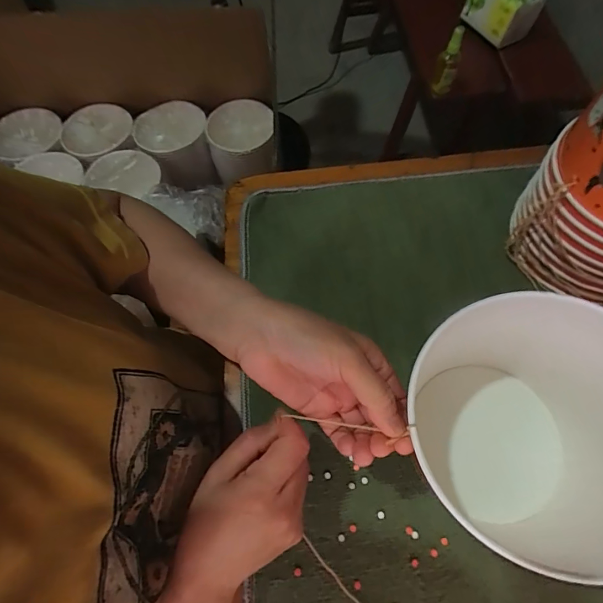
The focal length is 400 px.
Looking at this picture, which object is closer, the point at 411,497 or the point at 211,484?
the point at 211,484

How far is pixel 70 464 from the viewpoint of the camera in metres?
0.213

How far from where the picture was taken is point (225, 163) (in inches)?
35.85

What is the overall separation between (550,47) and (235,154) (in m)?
0.684

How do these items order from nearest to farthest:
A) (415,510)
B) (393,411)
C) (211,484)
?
(393,411) → (211,484) → (415,510)

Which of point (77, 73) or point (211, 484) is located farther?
point (77, 73)

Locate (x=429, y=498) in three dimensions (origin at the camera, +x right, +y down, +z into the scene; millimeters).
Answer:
(110, 169, 338)

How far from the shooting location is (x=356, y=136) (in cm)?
153.9

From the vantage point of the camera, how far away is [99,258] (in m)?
0.290

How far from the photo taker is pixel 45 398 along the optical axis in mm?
210

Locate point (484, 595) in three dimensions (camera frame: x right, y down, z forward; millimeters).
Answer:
(142, 228, 306)

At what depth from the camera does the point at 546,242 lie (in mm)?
383

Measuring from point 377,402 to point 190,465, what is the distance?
16.1 cm

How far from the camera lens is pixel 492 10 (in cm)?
83.9

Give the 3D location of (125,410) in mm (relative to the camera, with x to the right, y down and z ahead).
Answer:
(-110, 68, 248)

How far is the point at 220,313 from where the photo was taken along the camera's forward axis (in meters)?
0.274

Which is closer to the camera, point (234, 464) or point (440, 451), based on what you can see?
point (234, 464)

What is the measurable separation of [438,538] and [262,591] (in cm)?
14.9

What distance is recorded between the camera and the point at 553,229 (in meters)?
0.366

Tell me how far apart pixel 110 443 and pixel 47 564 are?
0.062 meters

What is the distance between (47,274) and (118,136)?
0.821 meters

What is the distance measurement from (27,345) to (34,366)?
1.2 centimetres

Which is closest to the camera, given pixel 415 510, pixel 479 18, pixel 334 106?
pixel 415 510
